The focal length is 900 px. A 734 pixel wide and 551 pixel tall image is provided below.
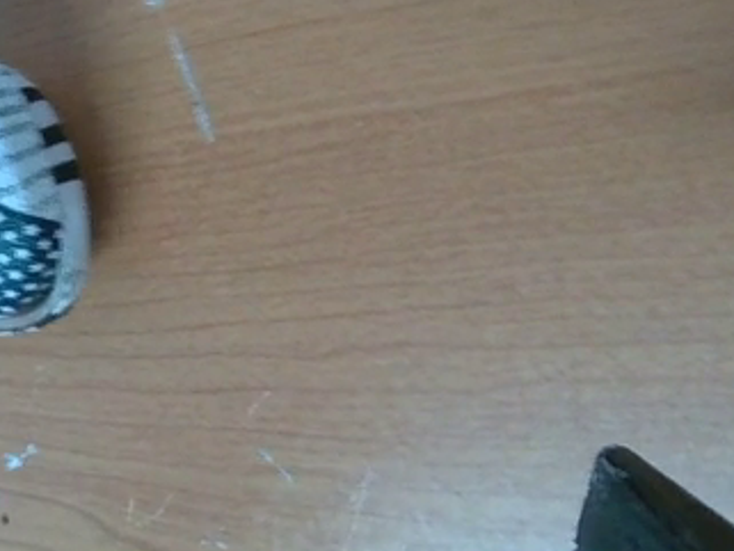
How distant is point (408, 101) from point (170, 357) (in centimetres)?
8.1

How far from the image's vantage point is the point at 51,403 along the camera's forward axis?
0.218 meters

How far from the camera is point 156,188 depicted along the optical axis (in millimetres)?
185

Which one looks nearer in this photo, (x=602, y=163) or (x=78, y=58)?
(x=602, y=163)

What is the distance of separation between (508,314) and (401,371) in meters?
0.025

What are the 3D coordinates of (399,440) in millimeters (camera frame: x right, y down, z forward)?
(6, 31, 175)

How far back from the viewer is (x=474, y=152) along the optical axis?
15.2 cm

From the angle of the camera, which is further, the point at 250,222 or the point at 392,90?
the point at 250,222

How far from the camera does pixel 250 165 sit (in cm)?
17.3

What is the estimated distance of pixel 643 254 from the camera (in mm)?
145

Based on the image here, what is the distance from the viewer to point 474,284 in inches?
6.27

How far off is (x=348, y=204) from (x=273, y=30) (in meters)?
0.035

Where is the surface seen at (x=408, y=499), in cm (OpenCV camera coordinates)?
(0.7, 4.2, 17.8)

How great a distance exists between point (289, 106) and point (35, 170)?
0.169 feet

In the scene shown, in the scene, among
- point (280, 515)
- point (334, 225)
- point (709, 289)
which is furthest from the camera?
point (280, 515)

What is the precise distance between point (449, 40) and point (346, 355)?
0.063 meters

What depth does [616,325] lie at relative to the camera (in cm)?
15.0

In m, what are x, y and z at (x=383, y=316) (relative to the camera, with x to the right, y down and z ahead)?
(0.003, 0.007, 0.169)

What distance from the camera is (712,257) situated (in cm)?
14.1

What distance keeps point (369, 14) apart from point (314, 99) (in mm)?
19

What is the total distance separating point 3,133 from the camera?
0.164 meters

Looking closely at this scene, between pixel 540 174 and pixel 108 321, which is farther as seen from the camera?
pixel 108 321

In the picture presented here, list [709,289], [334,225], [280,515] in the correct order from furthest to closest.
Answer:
[280,515], [334,225], [709,289]
